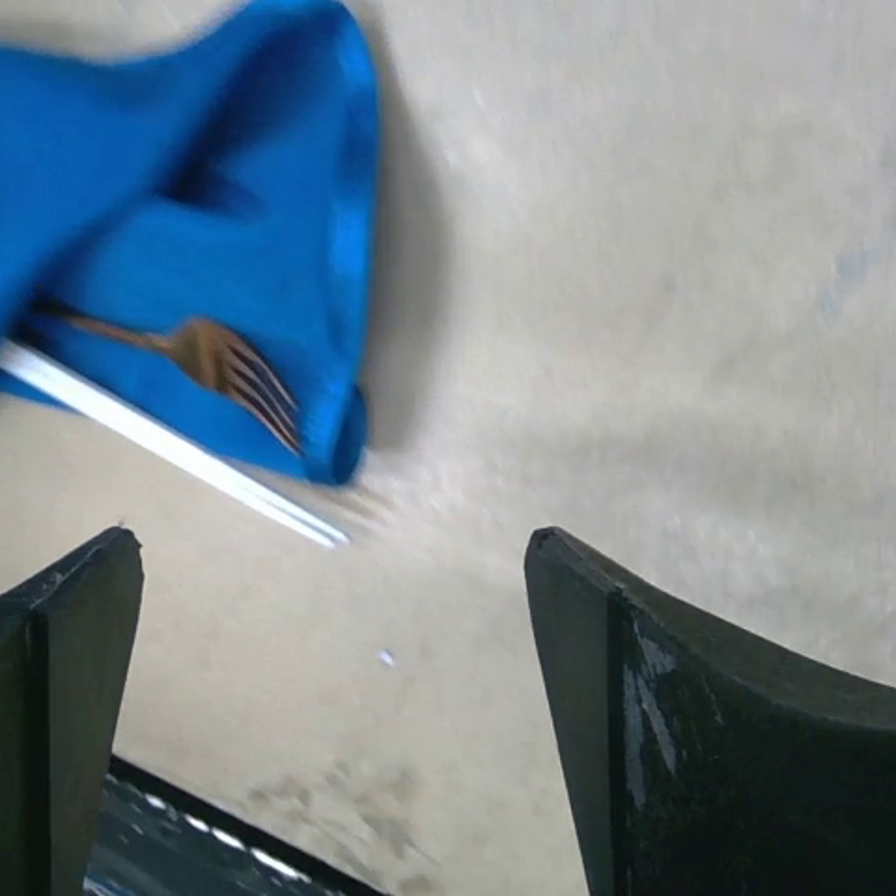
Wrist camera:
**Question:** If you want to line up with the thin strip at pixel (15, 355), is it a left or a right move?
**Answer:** left

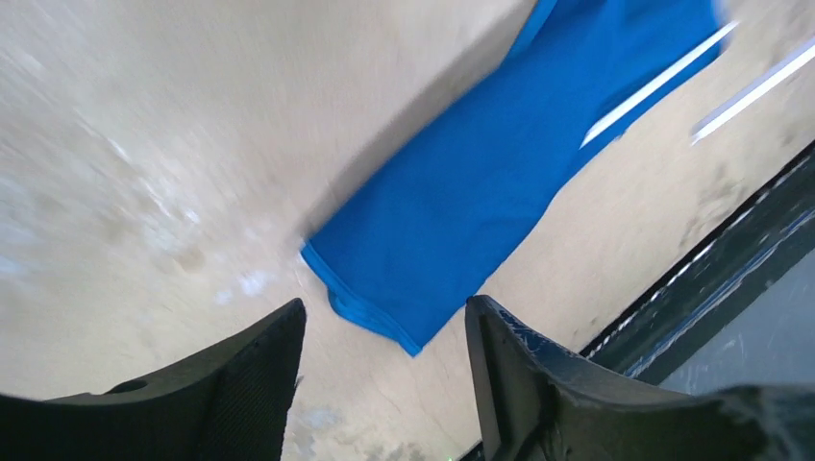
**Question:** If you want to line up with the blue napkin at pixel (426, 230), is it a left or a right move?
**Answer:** right

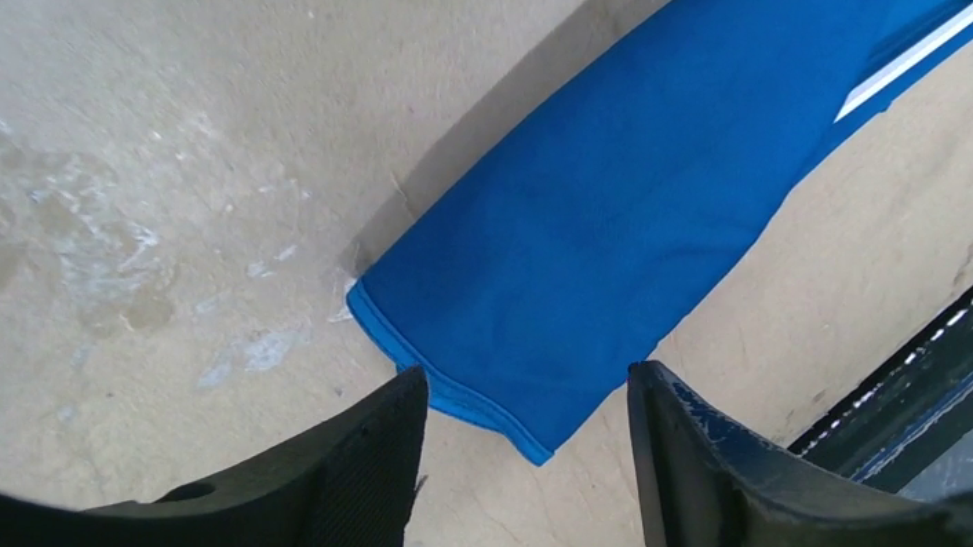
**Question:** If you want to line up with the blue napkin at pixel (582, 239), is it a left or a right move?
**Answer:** right

